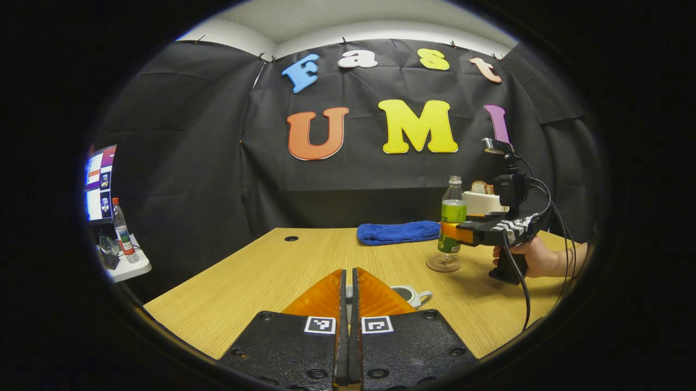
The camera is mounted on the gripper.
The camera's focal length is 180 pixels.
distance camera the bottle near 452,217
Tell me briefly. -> 301 mm.
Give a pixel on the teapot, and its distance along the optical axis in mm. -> I don't see the teapot anywhere in the frame.
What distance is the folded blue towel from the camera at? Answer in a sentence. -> I'd estimate 552 mm.
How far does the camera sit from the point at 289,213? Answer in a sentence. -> I'd say 780 mm.
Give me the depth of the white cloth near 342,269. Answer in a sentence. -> This photo doesn't show any white cloth.
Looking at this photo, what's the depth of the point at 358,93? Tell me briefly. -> About 689 mm from the camera.
